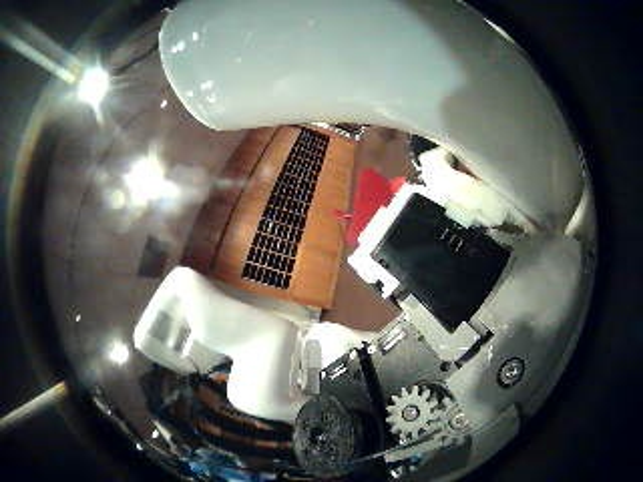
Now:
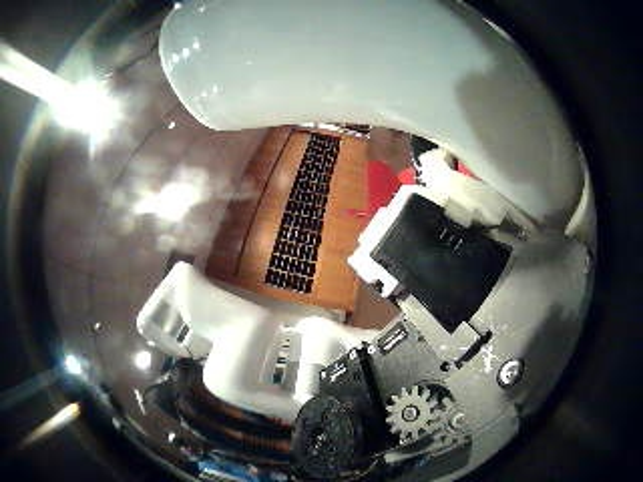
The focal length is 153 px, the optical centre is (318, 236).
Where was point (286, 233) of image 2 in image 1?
[266, 228]
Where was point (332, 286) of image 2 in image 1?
[310, 283]
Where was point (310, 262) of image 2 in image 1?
[289, 257]
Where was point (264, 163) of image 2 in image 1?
[249, 155]
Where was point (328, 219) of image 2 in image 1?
[311, 216]
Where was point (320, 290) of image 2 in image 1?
[297, 286]
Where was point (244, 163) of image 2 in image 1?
[227, 155]
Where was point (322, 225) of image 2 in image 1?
[304, 222]
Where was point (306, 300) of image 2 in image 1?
[283, 296]
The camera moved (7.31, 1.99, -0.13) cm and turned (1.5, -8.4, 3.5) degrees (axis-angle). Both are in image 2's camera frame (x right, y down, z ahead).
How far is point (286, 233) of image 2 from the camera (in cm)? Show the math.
Same point in image 1: (266, 228)
Lens distortion: small
Without the rotation = (266, 228) rotated by (-1.5, 8.4, -3.5) degrees = (290, 235)
Parallax in x = 290 - 286 = 4 px, too small to triangulate
Depth ≈ 313.2 cm
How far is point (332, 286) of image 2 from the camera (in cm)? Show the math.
Same point in image 1: (310, 283)
Lens distortion: small
Without the rotation = (310, 283) rotated by (-1.5, 8.4, -3.5) degrees = (336, 287)
Parallax in x = 336 - 332 = 4 px, too small to triangulate
Depth ≈ 290.7 cm
